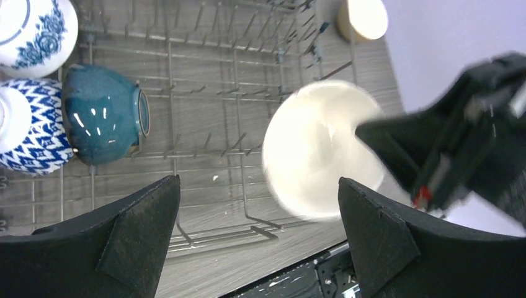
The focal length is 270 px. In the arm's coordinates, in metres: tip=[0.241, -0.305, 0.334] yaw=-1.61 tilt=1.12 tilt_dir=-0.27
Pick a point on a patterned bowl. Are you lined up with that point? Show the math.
Patterned bowl: pixel (35, 148)
Spot straight below the gripper: (176, 195)
Offset right in the image ≈ -0.160 m
Offset up in the image ≈ 0.044 m
Image right, in the arm's axes = (cos(yaw), sin(yaw)) = (cos(-1.61), sin(-1.61)) = (-0.039, -0.999)
Image up, in the arm's axes = (-sin(yaw), cos(yaw)) = (0.999, -0.039)
Move = offset right × image right + offset up × image up = -0.160 × (-0.039, -0.999) + 0.044 × (0.999, -0.039) = (0.050, 0.158) m
Goal = tip + move = (0.241, -0.305) + (0.050, 0.158) = (0.291, -0.147) m
Distance to move = √(0.050² + 0.158²) = 0.166 m
Lined up (within 0.02 m)? 0.166 ≥ 0.02, so no
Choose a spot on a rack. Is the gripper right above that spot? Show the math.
Rack: pixel (218, 58)
Spot straight below the gripper: (176, 195)
Offset right in the image ≈ 0.056 m
Offset up in the image ≈ 0.247 m
Image right, in the arm's axes = (cos(yaw), sin(yaw)) = (cos(-1.61), sin(-1.61)) = (-0.039, -0.999)
Image up, in the arm's axes = (-sin(yaw), cos(yaw)) = (0.999, -0.039)
Move = offset right × image right + offset up × image up = 0.056 × (-0.039, -0.999) + 0.247 × (0.999, -0.039) = (0.245, -0.066) m
Goal = tip + move = (0.241, -0.305) + (0.245, -0.066) = (0.486, -0.371) m
Distance to move = √(0.245² + (-0.066)²) = 0.254 m
Lined up (within 0.02 m)? 0.254 ≥ 0.02, so no
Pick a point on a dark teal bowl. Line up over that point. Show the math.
Dark teal bowl: pixel (105, 102)
Spot straight below the gripper: (176, 195)
Offset right in the image ≈ -0.100 m
Offset up in the image ≈ 0.095 m
Image right, in the arm's axes = (cos(yaw), sin(yaw)) = (cos(-1.61), sin(-1.61)) = (-0.039, -0.999)
Image up, in the arm's axes = (-sin(yaw), cos(yaw)) = (0.999, -0.039)
Move = offset right × image right + offset up × image up = -0.100 × (-0.039, -0.999) + 0.095 × (0.999, -0.039) = (0.099, 0.096) m
Goal = tip + move = (0.241, -0.305) + (0.099, 0.096) = (0.340, -0.209) m
Distance to move = √(0.099² + 0.096²) = 0.138 m
Lined up already (within 0.02 m)? 0.138 ≥ 0.02, so no
